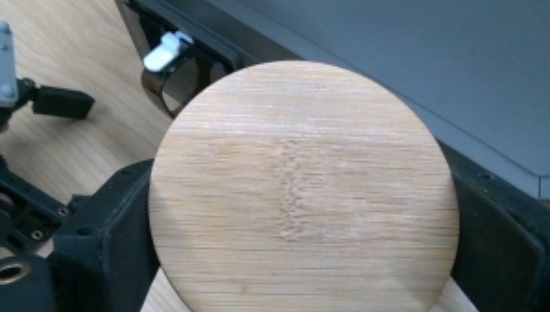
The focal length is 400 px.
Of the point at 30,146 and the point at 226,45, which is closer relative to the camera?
the point at 226,45

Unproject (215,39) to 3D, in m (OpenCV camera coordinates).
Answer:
(-0.031, -0.059, 0.204)

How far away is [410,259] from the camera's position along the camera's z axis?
0.085 m

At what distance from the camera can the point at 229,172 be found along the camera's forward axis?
0.085m

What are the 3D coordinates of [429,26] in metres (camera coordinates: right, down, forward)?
(0.076, -0.064, 0.200)

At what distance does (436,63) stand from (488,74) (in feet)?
0.077

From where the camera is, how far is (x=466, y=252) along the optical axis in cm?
8.5

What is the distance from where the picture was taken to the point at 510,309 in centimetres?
7.1

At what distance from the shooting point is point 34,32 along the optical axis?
366 mm

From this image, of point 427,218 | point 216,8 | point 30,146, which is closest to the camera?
point 427,218

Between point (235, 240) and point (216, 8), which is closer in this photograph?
point (235, 240)

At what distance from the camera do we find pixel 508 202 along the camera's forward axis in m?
0.077

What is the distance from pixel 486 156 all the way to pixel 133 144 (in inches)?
9.76

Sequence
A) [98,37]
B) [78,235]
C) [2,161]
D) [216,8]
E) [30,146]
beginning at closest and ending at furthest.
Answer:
[78,235], [216,8], [2,161], [30,146], [98,37]

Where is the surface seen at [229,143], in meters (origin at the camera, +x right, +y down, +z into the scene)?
(-0.010, -0.003, 0.085)

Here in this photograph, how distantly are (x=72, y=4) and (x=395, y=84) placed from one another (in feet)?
1.114

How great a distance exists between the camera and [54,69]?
34.5 cm

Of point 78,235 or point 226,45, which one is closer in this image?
point 78,235

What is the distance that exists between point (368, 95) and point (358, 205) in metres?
0.024

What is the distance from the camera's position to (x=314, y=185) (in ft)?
0.279

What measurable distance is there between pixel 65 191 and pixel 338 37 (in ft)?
0.736

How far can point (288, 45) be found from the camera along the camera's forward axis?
0.170m

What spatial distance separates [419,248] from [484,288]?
1.4 cm
